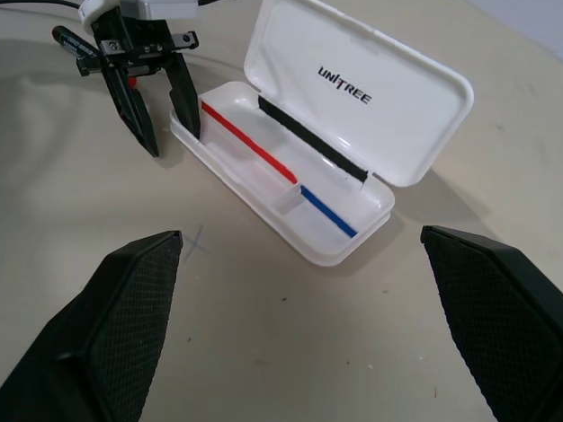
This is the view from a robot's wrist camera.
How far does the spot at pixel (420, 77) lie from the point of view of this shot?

approx. 22.7 centimetres

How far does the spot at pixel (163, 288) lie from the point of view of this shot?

approx. 8.6 centimetres

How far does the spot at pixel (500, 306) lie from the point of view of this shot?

approx. 6.8 centimetres

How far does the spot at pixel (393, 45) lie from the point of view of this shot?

approx. 23.1 centimetres

